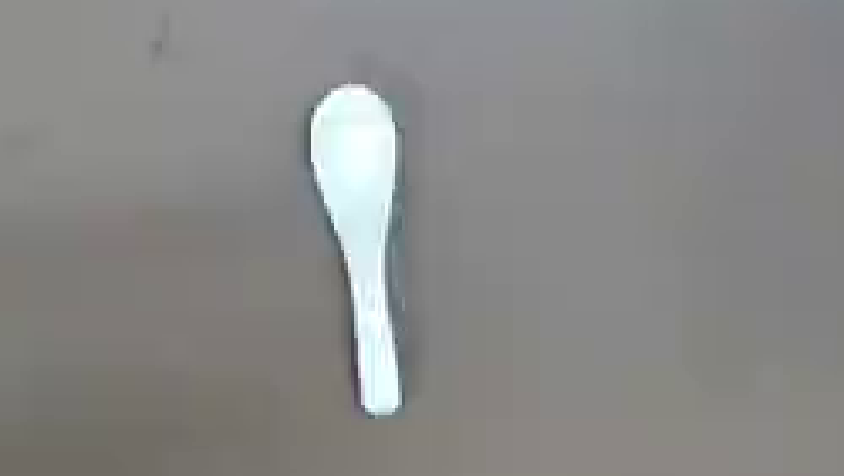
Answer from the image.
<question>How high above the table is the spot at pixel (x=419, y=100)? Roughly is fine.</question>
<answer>It's 0 centimetres up.</answer>
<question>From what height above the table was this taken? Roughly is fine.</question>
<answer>The camera is at 57 centimetres.</answer>
